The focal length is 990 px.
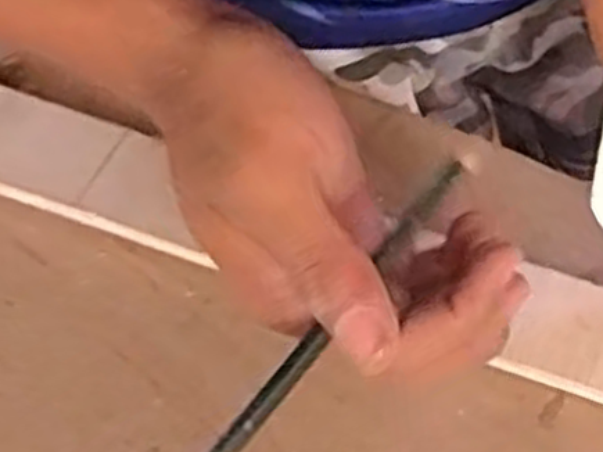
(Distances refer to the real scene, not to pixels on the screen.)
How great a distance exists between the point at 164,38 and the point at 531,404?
0.587 feet

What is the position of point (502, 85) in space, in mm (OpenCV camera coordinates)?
(108, -76, 535)

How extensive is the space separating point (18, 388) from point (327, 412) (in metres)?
0.117

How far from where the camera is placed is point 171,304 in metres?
0.409

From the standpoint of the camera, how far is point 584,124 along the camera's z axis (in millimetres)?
491

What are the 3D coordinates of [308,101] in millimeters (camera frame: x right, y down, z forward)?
(3, -36, 299)

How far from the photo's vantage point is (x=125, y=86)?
0.335 metres

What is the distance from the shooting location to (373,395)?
1.215 feet

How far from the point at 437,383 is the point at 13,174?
7.71 inches

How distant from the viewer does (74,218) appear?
426 mm

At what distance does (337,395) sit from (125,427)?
0.078m

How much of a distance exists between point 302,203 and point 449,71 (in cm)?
20.7

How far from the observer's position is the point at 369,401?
1.212 feet

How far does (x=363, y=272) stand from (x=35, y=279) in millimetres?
190

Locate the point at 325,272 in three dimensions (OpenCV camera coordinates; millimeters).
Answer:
(7, 13, 284)

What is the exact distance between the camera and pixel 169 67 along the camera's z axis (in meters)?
0.321

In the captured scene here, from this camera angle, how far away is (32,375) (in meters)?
0.403

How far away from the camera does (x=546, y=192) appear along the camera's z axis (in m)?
0.430
